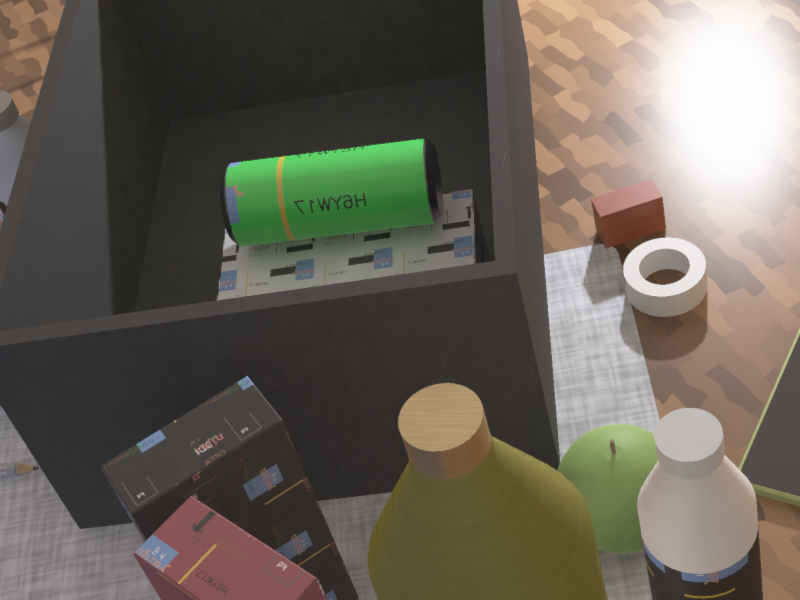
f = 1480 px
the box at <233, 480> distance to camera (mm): 726
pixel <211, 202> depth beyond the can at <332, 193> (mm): 197
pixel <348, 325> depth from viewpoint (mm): 778
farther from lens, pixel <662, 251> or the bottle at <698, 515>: pixel <662, 251>
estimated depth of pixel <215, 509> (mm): 730
